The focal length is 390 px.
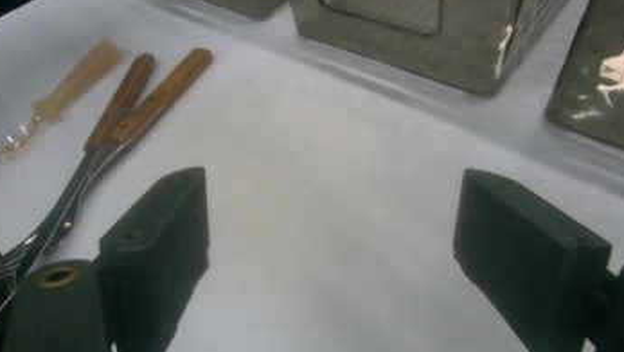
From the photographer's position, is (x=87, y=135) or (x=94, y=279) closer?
(x=94, y=279)

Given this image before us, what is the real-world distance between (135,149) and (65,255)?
76mm

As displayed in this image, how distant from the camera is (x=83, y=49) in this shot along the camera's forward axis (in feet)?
1.106

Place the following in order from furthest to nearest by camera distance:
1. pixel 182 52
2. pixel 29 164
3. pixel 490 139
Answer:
pixel 182 52
pixel 29 164
pixel 490 139

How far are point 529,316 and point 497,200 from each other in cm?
2.3

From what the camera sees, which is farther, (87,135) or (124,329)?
(87,135)

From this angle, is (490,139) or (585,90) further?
(490,139)

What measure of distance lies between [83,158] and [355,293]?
18.7 cm

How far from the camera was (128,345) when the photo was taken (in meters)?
0.068

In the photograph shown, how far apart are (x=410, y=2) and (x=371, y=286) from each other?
146 millimetres

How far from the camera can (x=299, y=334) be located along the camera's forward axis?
0.541 ft

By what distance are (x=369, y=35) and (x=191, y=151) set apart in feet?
0.432

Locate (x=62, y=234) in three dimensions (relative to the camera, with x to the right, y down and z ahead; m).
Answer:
(-0.139, 0.033, 0.212)

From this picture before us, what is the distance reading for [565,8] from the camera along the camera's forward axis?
0.837 feet

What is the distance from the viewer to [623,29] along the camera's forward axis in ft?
0.497

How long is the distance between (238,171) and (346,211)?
68 mm

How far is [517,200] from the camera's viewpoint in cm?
8.3

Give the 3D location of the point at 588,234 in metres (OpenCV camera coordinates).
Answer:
(0.049, 0.010, 0.071)

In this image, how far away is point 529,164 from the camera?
0.637ft

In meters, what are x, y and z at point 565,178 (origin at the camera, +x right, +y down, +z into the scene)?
(0.118, 0.001, 0.186)

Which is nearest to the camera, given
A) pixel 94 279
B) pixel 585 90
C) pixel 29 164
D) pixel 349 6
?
pixel 94 279

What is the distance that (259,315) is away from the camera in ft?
0.565

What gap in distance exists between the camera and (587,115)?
0.609ft
